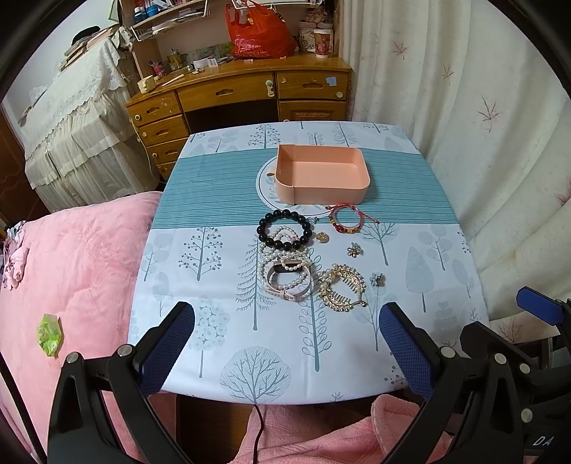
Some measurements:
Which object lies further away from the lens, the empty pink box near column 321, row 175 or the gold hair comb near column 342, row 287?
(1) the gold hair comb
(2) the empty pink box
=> 2
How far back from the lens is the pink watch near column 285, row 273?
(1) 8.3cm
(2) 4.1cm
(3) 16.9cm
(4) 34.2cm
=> 4
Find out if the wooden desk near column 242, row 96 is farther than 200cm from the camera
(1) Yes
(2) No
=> 2
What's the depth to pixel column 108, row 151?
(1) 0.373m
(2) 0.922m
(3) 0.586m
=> 2
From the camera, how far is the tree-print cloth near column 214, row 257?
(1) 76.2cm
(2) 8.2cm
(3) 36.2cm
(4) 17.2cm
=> 3
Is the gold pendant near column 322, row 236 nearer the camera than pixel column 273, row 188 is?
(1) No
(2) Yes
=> 2
